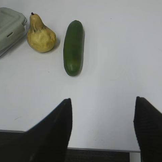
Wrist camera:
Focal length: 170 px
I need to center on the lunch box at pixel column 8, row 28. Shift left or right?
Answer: left
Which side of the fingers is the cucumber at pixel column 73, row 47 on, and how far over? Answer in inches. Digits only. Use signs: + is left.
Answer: 2.5
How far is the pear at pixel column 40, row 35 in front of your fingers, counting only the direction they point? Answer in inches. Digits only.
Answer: 11.6
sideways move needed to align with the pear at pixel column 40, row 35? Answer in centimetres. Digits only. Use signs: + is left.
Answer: 14.1
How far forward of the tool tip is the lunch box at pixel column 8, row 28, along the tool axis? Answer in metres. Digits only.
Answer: 0.314
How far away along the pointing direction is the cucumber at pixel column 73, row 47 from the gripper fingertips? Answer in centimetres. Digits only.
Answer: 28.3
